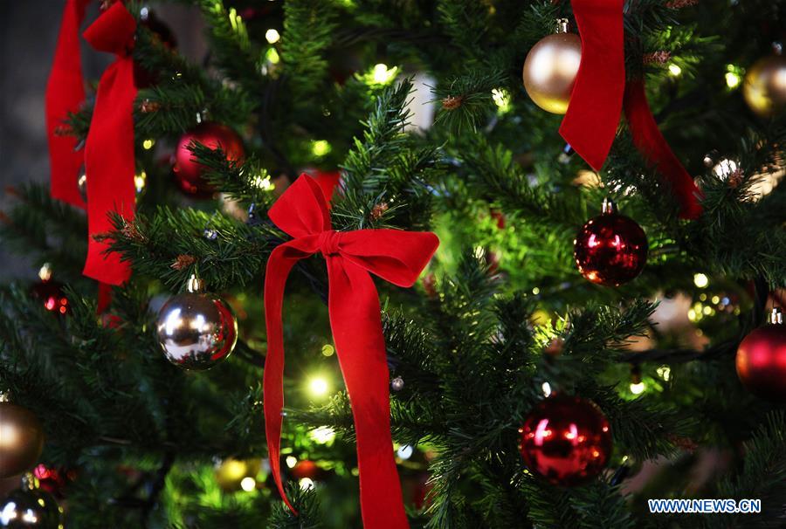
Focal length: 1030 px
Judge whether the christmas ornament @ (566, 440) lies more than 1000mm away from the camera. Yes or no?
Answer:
no
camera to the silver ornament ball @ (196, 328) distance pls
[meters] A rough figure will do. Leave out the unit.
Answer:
0.77
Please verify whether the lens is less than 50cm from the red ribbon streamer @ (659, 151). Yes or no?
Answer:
no
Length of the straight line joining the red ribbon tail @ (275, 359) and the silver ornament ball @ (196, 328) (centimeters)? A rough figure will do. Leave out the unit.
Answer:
7
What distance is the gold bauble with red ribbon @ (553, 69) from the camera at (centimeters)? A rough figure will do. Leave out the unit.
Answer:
76
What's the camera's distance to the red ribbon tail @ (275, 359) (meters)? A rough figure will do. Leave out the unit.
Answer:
0.74
